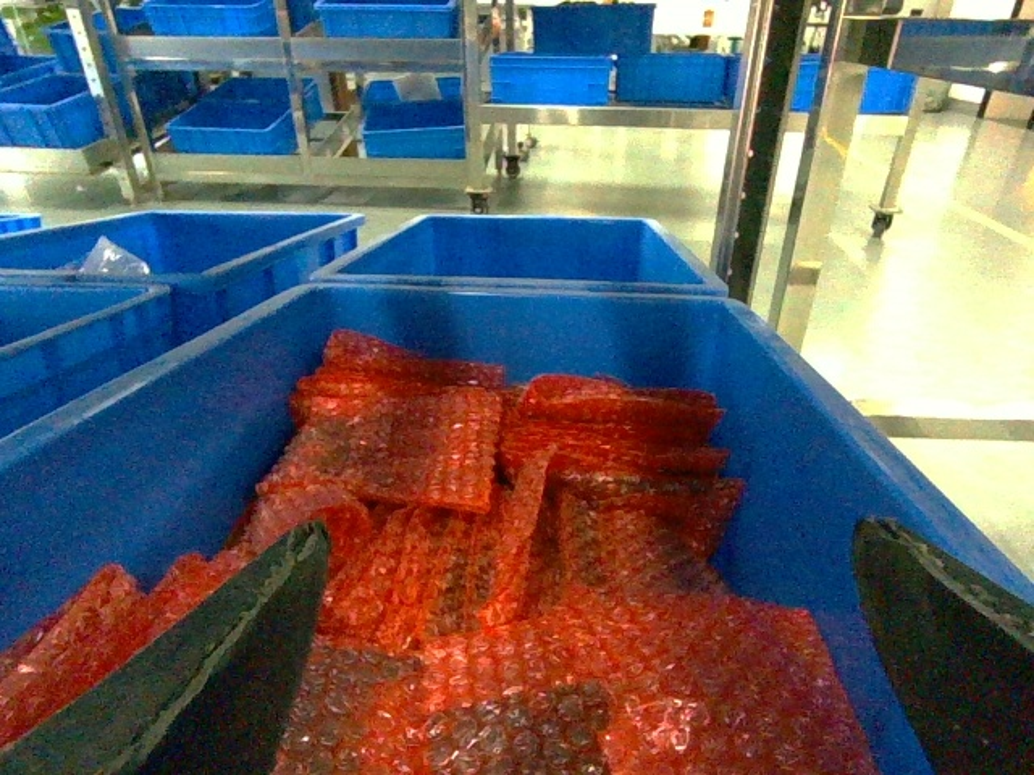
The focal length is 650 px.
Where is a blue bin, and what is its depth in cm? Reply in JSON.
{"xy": [472, 251], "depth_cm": 95.9}
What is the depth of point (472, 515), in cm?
36.7
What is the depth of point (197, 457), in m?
0.345
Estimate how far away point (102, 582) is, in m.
0.263
